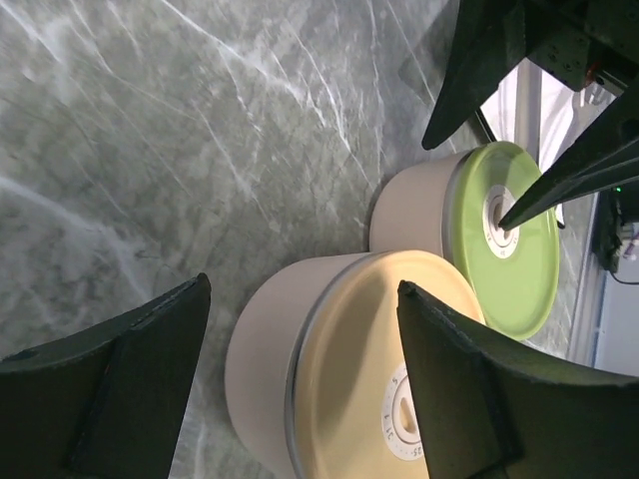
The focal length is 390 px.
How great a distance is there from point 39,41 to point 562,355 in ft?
1.665

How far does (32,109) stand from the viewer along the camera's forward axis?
14.8 centimetres

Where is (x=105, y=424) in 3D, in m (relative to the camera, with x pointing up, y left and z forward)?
(-0.038, 0.044, 0.080)

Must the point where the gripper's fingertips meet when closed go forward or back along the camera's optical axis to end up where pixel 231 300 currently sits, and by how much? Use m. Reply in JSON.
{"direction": "forward", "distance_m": 0.043}

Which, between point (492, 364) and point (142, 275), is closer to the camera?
point (492, 364)

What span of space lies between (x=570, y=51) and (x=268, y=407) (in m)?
0.219

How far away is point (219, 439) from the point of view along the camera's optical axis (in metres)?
0.183

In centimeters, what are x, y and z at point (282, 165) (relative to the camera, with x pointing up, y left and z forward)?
(4.2, 2.0, 21.5)

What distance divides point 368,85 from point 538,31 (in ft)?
0.332

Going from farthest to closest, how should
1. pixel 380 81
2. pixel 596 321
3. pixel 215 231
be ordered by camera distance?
1. pixel 596 321
2. pixel 380 81
3. pixel 215 231

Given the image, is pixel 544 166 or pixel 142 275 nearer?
pixel 142 275

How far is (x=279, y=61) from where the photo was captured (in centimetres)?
21.9

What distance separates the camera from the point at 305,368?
5.23 inches

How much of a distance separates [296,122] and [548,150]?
0.307 m

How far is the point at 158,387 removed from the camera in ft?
0.344

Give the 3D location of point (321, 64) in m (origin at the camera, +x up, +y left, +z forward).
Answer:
(0.109, -0.002, 0.239)

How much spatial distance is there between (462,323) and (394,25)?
25.8cm

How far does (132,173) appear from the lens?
0.168m

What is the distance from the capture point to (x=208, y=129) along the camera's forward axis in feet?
0.625

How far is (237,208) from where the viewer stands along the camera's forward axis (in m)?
0.197

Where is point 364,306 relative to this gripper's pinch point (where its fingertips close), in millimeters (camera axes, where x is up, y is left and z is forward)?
(-7, -24, 1)

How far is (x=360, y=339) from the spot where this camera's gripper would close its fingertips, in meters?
0.029

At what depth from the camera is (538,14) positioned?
19.3 centimetres

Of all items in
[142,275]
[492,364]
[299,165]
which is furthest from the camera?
[299,165]

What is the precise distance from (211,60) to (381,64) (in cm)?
13.0

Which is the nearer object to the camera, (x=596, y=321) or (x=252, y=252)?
(x=252, y=252)

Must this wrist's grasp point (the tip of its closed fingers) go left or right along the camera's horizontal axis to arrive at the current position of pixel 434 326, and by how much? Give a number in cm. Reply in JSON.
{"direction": "right", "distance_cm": 3.7}
